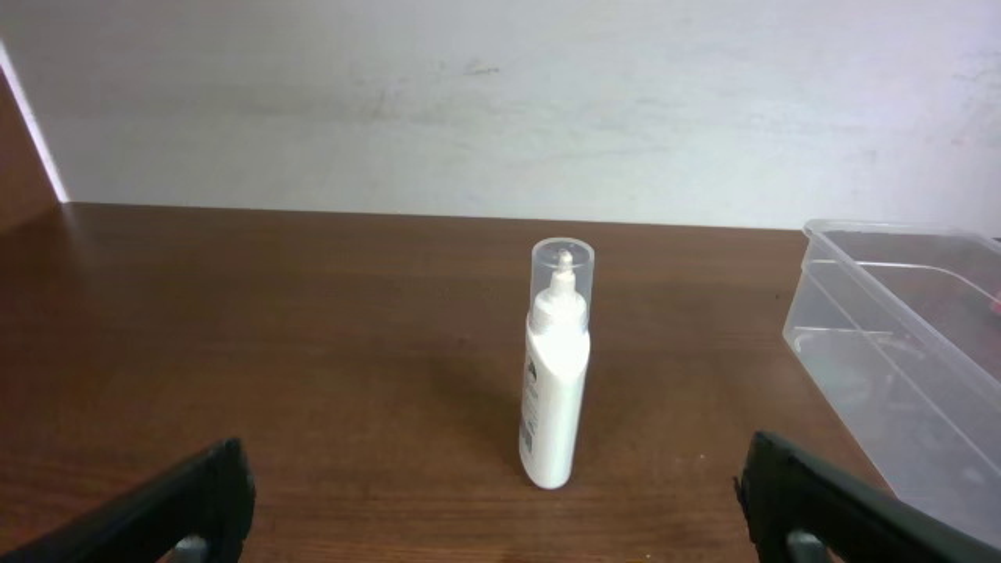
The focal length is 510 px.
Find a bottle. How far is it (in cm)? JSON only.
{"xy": [557, 338], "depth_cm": 24.5}
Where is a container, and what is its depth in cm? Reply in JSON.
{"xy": [892, 330], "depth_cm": 29.0}
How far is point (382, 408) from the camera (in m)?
0.340
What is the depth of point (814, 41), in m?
0.518
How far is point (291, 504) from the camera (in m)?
0.276
